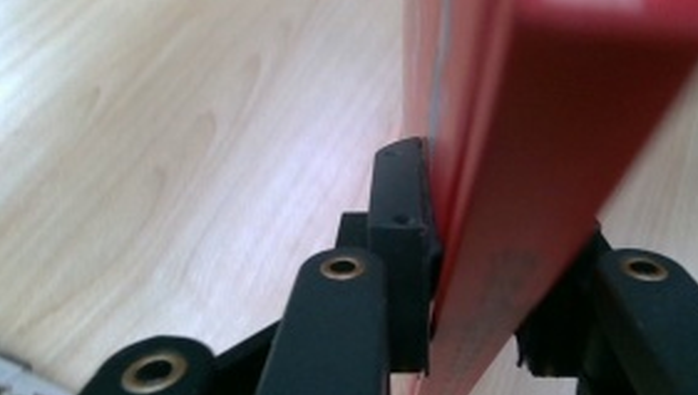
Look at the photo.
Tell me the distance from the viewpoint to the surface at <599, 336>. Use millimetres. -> Somewhere near 76 mm.
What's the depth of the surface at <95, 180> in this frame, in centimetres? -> I'd say 29.7 cm.
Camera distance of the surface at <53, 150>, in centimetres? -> Around 30.3 cm.
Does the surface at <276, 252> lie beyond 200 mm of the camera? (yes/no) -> Yes.
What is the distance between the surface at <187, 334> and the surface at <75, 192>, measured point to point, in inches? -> Best guess: 3.8 in.
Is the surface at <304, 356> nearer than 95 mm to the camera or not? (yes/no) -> Yes.
